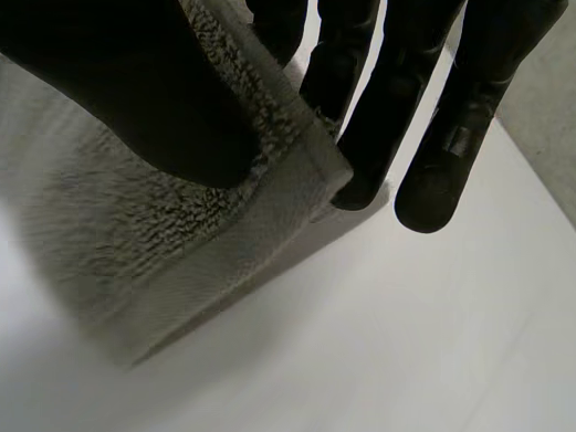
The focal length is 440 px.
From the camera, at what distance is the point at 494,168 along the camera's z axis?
22.50 inches

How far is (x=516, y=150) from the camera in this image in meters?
0.61

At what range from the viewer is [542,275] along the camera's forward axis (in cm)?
52.6

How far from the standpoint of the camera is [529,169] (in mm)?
608

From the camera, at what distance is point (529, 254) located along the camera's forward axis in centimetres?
53.0

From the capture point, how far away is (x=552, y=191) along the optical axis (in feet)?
2.04

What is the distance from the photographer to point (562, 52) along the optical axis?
565 millimetres
